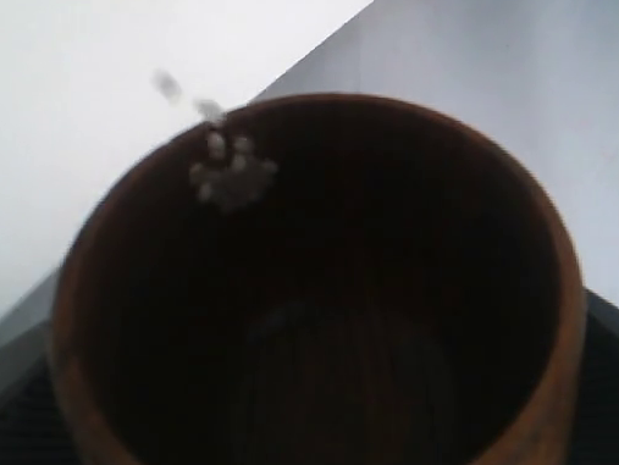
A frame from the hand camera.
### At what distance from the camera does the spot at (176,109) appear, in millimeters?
approximately 415 mm

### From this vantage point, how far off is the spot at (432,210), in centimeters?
approximately 12 cm

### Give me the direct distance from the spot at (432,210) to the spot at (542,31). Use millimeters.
approximately 534 mm

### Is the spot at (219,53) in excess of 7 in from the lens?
yes

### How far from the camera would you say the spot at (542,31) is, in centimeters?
approximately 57 cm

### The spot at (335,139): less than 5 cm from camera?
no

